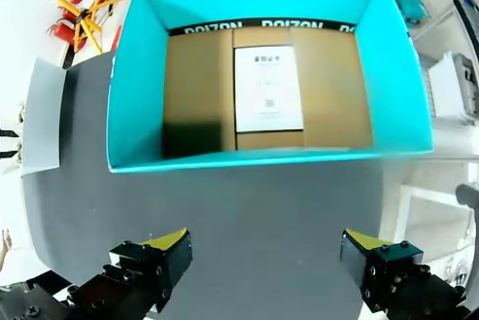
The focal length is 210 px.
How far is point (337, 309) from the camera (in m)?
0.358
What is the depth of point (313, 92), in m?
0.346
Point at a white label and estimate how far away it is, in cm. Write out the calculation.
Position in the image: (267, 91)
Opposite edges: (235, 90), (299, 87)
Size in pixels = √((299 − 235)² + (90 − 87)²) = 64 px
Actual size ≈ 11.4 cm
Depth = focal length × actual size / size in pixels = 210 × 11.4 / 64 = 37.4 cm
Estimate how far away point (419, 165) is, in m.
0.440
